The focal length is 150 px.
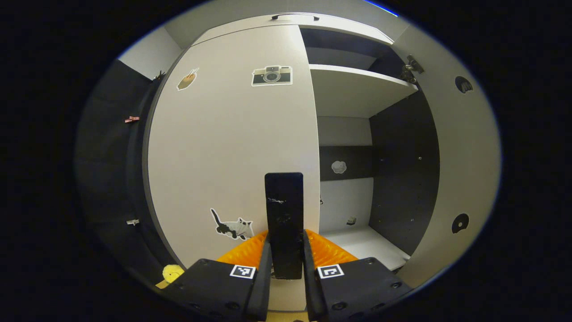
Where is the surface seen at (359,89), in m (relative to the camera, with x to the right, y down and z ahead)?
(0.161, -0.180, 0.237)

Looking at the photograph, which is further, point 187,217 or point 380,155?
point 380,155

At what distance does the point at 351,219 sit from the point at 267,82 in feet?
1.806

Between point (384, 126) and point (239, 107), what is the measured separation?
42.8 centimetres

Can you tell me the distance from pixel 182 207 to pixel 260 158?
13.0 cm

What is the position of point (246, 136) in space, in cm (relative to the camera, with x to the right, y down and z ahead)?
(-4.0, -3.2, 14.3)

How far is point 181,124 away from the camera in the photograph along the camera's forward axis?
5.69 inches

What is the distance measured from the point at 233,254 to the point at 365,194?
1.710 feet

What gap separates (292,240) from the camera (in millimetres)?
101

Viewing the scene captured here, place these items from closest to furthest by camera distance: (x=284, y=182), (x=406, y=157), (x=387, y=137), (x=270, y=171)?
(x=284, y=182)
(x=270, y=171)
(x=406, y=157)
(x=387, y=137)

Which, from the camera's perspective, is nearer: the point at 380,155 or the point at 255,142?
the point at 255,142

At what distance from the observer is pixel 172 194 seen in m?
0.145

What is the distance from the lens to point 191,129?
144mm

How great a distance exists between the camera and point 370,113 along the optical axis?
389 millimetres

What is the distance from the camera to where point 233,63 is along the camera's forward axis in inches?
5.68

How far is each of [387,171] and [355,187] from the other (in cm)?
14.1

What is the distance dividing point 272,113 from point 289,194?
0.097 metres

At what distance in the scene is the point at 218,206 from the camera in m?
0.143

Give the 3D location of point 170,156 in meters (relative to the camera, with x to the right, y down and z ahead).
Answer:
(-0.151, -0.011, 0.145)

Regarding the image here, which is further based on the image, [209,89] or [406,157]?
[406,157]

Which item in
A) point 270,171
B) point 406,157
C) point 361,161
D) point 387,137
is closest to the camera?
point 270,171

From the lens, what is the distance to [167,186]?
14.5 cm

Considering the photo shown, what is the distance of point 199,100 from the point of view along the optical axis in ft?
0.474
